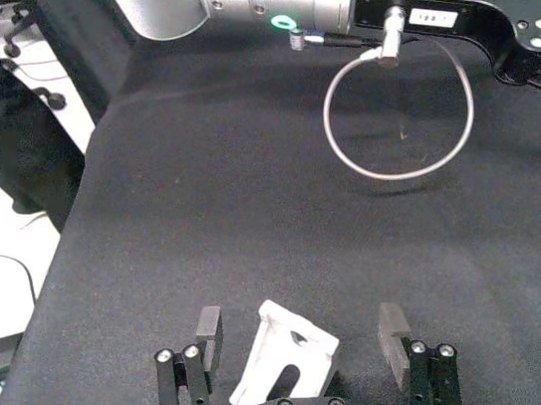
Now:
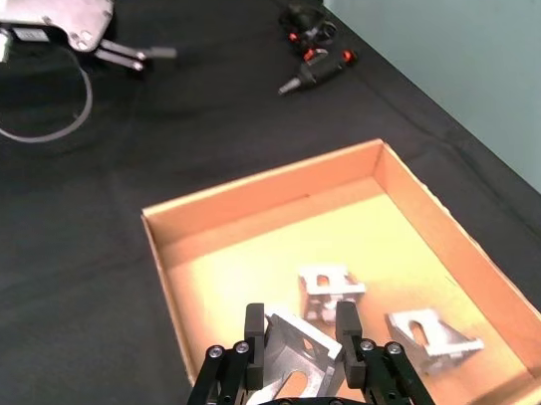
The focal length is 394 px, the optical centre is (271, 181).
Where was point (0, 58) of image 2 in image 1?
[391, 51]
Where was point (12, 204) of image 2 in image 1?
[335, 264]
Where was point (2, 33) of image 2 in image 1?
[394, 12]
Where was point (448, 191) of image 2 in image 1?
out of view
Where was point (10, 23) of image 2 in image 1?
out of view
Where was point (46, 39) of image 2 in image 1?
[450, 25]
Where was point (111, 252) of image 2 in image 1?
out of view
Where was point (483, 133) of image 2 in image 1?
out of view
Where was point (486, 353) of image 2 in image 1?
out of view
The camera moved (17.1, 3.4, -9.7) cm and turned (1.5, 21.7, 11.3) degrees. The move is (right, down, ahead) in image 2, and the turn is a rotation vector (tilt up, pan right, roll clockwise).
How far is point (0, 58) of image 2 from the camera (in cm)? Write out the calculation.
Match in image 1: (391, 51)
Lens distortion: small
With the camera's turn undone = (391, 51) rotated by (-1.5, -21.7, -11.3) degrees = (213, 60)
Disparity in x = 213 - 0 = 213 px
Pixels from centre = 213 - 271 = -58 px
Depth = (focal length * move right - pixels from centre * move ahead) / disparity = (394 * 17.1 - (-58) * (-9.7)) / 213 = (6737.4 - 562.6) / 213 = 6174.8 / 213 = 29.0 cm
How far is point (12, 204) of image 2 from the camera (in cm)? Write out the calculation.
Match in image 1: (335, 264)
Lens distortion: small
With the camera's turn undone = (335, 264) rotated by (-1.5, -21.7, -11.3) degrees = (201, 276)
Disparity in x = 201 - 12 = 189 px
Pixels from centre = 201 - 271 = -70 px
Depth = (focal length * move right - pixels from centre * move ahead) / disparity = (394 * 17.1 - (-70) * (-9.7)) / 189 = (6737.4 - 679) / 189 = 6058.4 / 189 = 32.1 cm
